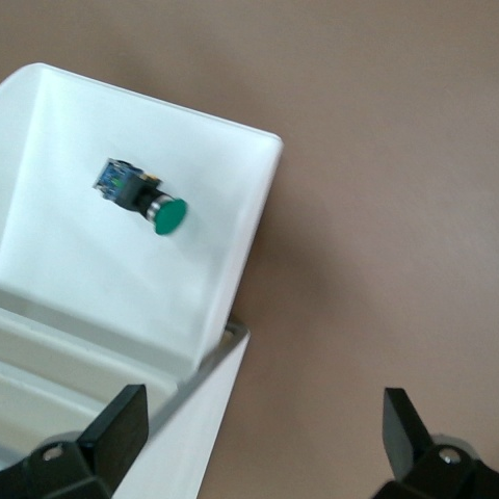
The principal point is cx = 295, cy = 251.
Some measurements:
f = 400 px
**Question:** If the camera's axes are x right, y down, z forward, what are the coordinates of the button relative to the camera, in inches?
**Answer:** (-5.4, -2.0, 14.1)

